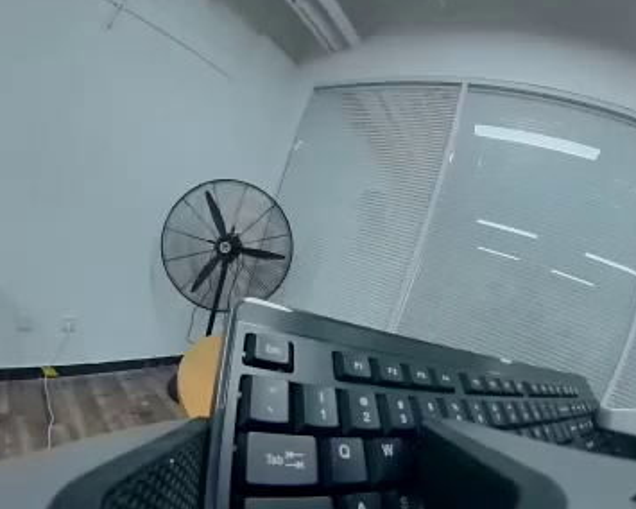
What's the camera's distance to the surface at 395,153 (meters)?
Roughly 1.316 meters from the viewpoint.

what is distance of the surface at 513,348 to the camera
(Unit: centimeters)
Approximately 84.8 centimeters.

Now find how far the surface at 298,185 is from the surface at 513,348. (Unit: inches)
roughly 55.2 inches

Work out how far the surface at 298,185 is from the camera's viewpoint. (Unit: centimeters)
I'd estimate 165.5 centimeters.

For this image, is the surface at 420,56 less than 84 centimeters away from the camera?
No

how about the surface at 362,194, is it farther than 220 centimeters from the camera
No

